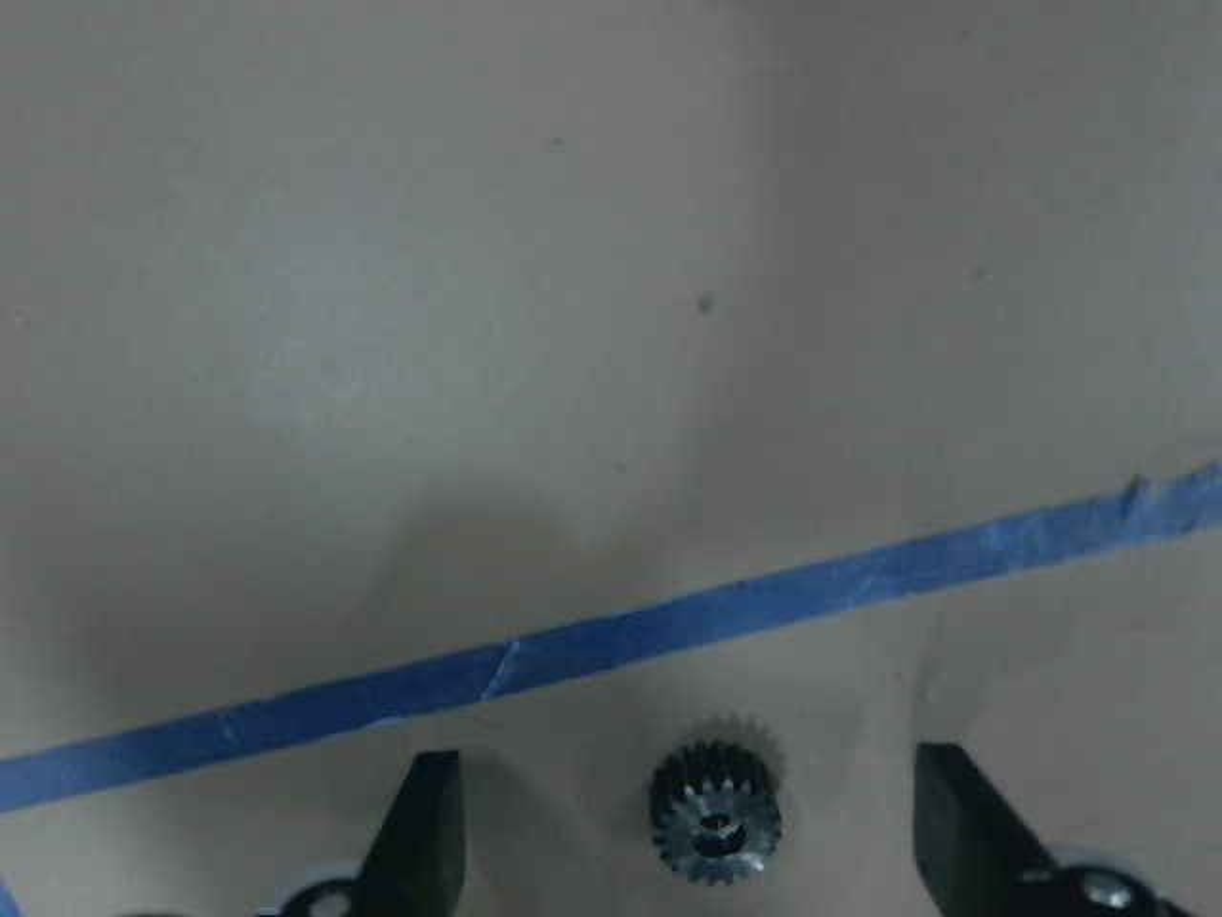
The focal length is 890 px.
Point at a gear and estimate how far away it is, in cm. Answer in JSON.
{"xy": [715, 810], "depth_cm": 14.8}
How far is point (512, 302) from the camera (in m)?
0.132
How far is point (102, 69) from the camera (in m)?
0.121
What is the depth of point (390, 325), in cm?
13.2
